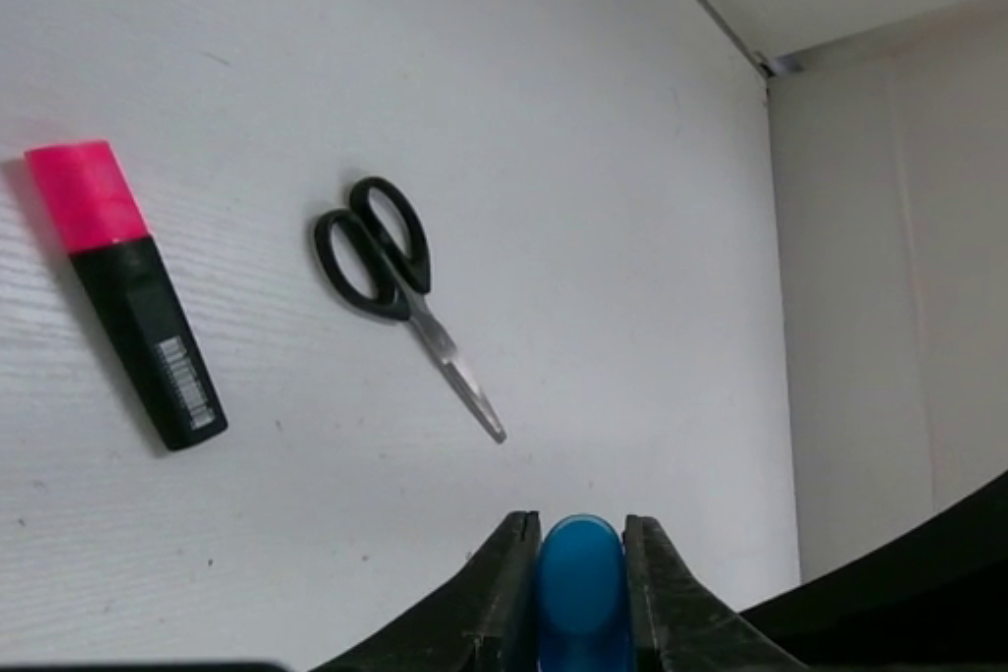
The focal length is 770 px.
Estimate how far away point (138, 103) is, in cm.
27.6
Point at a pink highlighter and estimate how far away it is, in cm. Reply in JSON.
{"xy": [112, 252], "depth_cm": 25.1}
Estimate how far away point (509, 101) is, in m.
0.471
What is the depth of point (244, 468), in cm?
30.3
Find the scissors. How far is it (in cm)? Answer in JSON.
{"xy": [397, 272], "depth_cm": 37.6}
